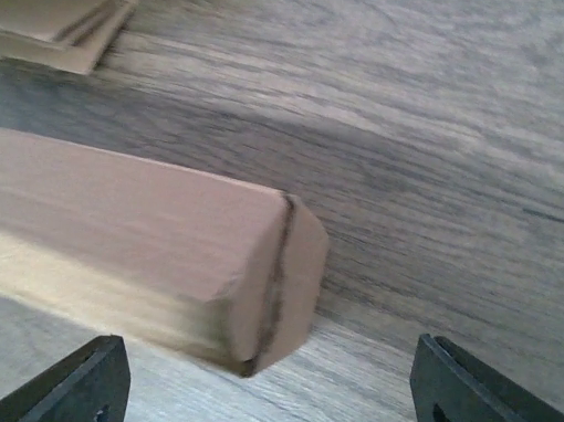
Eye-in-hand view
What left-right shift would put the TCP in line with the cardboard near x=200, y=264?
Around 16mm to the left.
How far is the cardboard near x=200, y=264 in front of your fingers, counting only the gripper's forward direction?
9mm ahead.
